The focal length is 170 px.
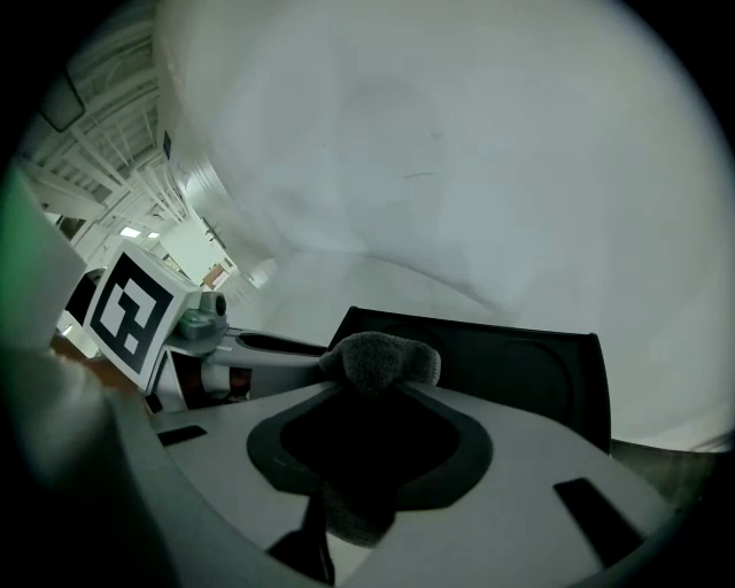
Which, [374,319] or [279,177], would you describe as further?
[279,177]

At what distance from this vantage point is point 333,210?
37.1cm

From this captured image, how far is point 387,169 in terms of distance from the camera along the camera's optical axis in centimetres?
23.7

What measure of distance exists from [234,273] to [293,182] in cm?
358.2

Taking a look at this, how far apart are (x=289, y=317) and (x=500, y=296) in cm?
44.3

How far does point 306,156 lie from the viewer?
0.296 meters

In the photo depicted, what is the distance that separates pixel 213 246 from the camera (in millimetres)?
3201

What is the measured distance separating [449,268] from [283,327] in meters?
0.378

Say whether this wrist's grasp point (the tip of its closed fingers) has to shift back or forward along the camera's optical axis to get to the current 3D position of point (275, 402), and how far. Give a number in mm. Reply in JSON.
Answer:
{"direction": "back", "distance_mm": 40}

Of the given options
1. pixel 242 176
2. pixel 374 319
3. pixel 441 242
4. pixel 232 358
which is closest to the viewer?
pixel 232 358

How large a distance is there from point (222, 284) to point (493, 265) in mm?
4379

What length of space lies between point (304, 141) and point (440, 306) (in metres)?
0.402

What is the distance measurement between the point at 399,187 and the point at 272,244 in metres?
0.689

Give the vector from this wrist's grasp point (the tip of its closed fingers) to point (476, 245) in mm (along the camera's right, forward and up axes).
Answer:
(172, 133, 129)

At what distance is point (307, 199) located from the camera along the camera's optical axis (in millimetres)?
391

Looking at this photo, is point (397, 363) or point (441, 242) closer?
point (397, 363)

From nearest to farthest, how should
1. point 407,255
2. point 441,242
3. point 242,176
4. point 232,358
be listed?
point 232,358, point 441,242, point 407,255, point 242,176

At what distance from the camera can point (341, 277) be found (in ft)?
1.305

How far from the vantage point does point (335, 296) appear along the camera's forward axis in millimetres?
365

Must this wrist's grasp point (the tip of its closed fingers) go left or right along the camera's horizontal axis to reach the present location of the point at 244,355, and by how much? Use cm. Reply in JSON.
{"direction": "left", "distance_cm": 7.6}

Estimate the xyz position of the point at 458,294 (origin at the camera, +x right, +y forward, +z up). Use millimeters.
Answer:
(146, 265, -1)

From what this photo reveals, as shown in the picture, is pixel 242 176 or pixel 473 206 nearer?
pixel 473 206

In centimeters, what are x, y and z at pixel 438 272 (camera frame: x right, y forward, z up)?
(13.4, 32.3, 4.1)

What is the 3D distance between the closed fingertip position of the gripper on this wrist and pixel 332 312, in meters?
0.243

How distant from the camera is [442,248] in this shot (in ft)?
0.923

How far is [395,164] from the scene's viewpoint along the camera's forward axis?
8.84 inches

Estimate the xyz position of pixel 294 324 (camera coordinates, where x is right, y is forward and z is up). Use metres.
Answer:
(-0.167, 0.367, -0.068)
